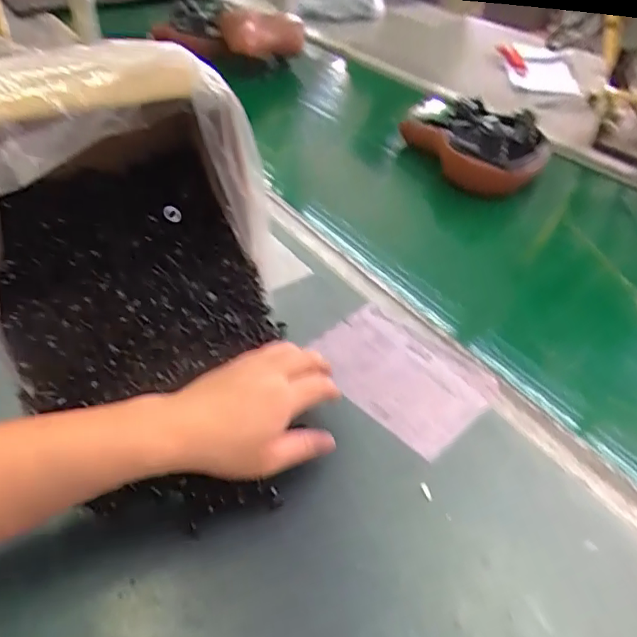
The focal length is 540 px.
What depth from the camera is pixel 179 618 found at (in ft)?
1.276

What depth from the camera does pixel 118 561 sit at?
16.66 inches

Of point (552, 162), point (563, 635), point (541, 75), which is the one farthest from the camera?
point (541, 75)

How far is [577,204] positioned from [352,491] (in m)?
0.844

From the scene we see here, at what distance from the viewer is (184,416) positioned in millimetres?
392

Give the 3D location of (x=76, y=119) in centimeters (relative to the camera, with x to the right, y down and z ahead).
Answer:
(-18.2, -15.0, 40.7)

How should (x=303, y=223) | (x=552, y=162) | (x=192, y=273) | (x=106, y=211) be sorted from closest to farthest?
1. (x=192, y=273)
2. (x=106, y=211)
3. (x=303, y=223)
4. (x=552, y=162)

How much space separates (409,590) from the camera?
0.403m

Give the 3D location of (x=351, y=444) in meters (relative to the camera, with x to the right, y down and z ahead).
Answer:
(0.030, 0.114, 0.489)

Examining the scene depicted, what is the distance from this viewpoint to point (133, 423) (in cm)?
38.5

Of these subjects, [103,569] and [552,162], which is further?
[552,162]

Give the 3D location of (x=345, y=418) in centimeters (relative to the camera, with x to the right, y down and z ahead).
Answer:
(2.5, 9.1, 49.6)

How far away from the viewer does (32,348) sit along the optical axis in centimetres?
52.1

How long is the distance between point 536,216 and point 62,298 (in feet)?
2.704

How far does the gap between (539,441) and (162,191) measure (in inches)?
18.18

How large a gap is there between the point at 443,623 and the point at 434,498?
97 mm

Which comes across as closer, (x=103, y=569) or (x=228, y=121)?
(x=103, y=569)

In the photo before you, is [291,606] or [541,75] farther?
[541,75]

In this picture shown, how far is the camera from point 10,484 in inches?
14.11

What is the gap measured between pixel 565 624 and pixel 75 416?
1.250ft

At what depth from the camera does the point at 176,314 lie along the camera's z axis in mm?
544

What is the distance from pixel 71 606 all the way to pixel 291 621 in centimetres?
16.2

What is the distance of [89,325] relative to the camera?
1.737 ft
